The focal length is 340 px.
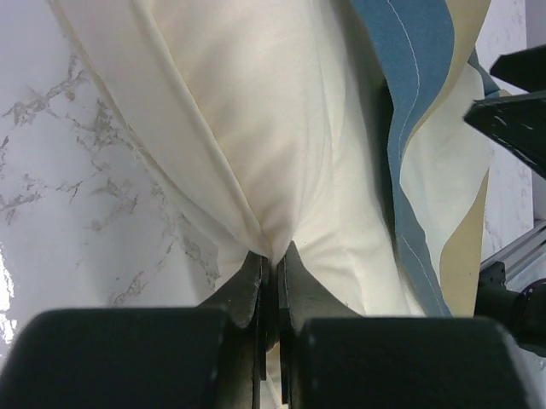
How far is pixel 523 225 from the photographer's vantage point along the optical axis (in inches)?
24.60

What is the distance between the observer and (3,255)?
0.206m

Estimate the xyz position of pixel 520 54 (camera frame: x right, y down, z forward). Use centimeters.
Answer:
(17.6, -11.0, 23.9)

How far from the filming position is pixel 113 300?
9.53 inches

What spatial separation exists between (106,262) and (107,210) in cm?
3.7

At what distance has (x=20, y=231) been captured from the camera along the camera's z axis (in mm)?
210

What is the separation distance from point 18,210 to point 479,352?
0.255 metres

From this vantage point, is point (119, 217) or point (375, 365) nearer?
point (375, 365)

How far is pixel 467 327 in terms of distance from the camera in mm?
34

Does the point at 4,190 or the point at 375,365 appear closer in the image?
the point at 375,365

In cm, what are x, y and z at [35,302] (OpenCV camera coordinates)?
(-15.9, 6.3, 21.6)

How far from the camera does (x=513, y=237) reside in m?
0.603

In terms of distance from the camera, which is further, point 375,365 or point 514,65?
point 514,65

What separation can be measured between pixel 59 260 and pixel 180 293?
0.090 meters

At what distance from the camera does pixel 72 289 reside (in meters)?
0.227

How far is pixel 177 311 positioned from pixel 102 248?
0.763 feet

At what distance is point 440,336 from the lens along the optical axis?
0.033m

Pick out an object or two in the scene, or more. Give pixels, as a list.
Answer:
- plump pillow [291, 127]
